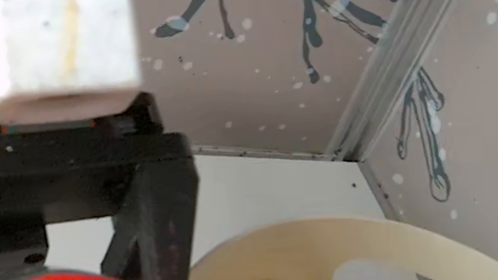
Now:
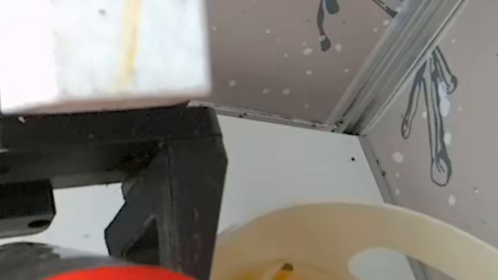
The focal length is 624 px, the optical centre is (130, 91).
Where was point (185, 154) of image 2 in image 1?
[158, 173]
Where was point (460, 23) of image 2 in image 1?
[440, 42]
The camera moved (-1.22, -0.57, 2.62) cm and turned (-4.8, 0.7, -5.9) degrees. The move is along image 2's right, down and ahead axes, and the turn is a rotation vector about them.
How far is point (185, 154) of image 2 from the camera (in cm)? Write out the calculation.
Same point in image 1: (158, 173)
Lens distortion: small, but non-square pixels can throw off triangulation
Depth: about 17.2 cm
